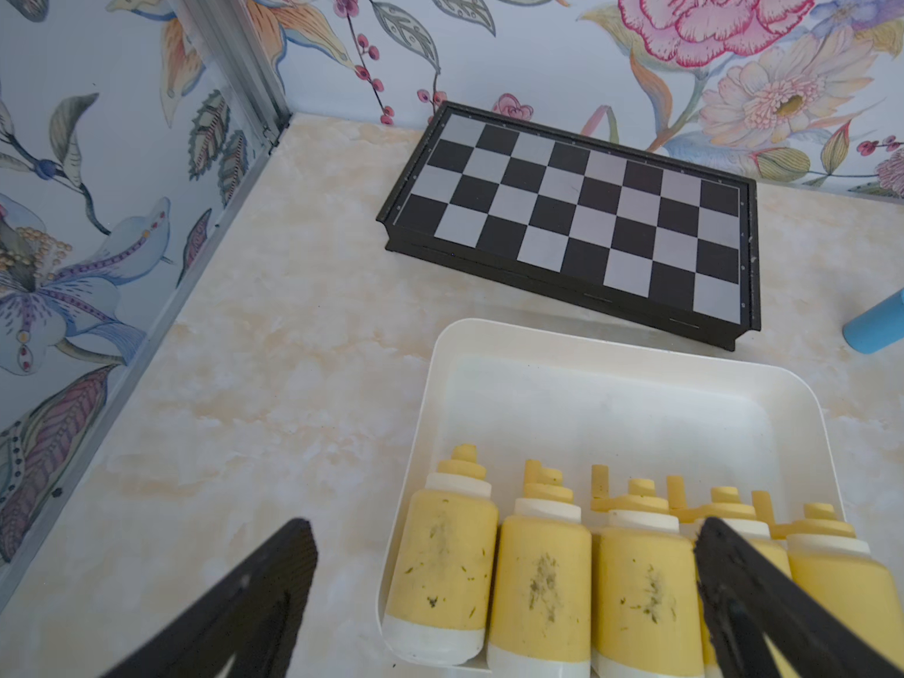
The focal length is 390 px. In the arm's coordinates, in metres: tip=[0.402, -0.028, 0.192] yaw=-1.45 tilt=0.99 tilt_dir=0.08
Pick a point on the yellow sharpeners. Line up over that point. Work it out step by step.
Yellow sharpeners: at (443, 559)
Where the gripper would land: (494, 552)
Gap right in the picture ≈ -0.024 m
Gap up in the picture ≈ -0.003 m
Picture right, in the arm's axes = (cos(yaw), sin(yaw)) = (cos(-1.45), sin(-1.45)) = (0.121, -0.993)
Picture up, in the arm's axes = (-sin(yaw), cos(yaw)) = (0.993, 0.121)
Move = gap right × picture right + gap up × picture up = -0.024 × (0.121, -0.993) + (-0.003) × (0.993, 0.121) = (-0.006, 0.023) m
Goal = tip + move = (0.402, -0.028) + (-0.006, 0.023) = (0.396, -0.005) m
Distance to move = √((-0.006)² + 0.023²) = 0.024 m
Lined up before the move (within 0.02 m)? 0.024 ≥ 0.02, so no
